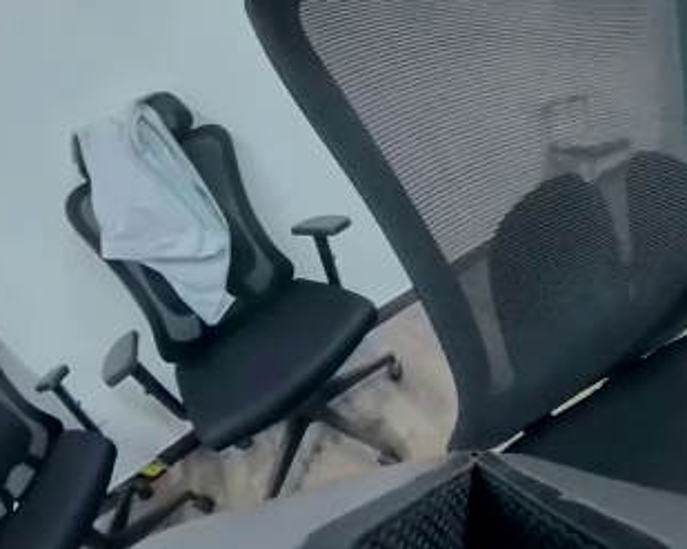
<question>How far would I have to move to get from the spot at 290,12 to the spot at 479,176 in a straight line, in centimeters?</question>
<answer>Roughly 20.2 centimeters in a straight line.</answer>
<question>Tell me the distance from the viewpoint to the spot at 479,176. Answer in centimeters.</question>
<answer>The depth is 25.7 centimeters.</answer>
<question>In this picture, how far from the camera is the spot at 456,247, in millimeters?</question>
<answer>It's about 264 millimeters away.</answer>
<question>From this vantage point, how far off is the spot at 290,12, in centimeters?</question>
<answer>Looks like 24.0 centimeters.</answer>
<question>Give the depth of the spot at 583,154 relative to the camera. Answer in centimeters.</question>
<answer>Roughly 24.9 centimeters from the viewpoint.</answer>
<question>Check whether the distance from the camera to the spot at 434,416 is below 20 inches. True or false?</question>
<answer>False.</answer>
